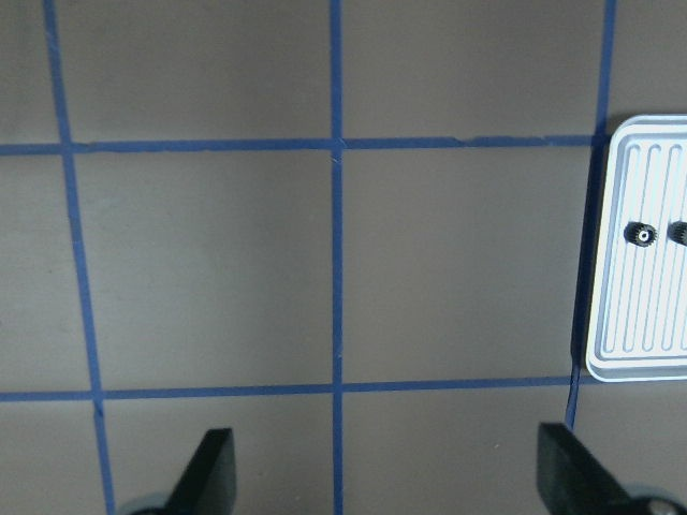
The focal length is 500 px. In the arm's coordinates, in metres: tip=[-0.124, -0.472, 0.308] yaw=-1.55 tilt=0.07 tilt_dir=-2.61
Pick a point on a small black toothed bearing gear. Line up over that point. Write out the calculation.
Small black toothed bearing gear: pixel (640, 235)
Spot straight below the gripper: (348, 263)
Error right in the picture ≈ 0.273 m
Error up in the picture ≈ 0.021 m
Picture right, in the arm's axes = (cos(yaw), sin(yaw)) = (cos(-1.55), sin(-1.55)) = (0.021, -1.000)
Picture up, in the arm's axes = (-sin(yaw), cos(yaw)) = (1.000, 0.021)
Move = error right × picture right + error up × picture up = 0.273 × (0.021, -1.000) + 0.021 × (1.000, 0.021) = (0.027, -0.273) m
New position = tip + move = (-0.124, -0.472) + (0.027, -0.273) = (-0.097, -0.745) m
Distance to move = √(0.027² + (-0.273)²) = 0.274 m
Lined up before moving (within 0.02 m)? 0.274 ≥ 0.02, so no
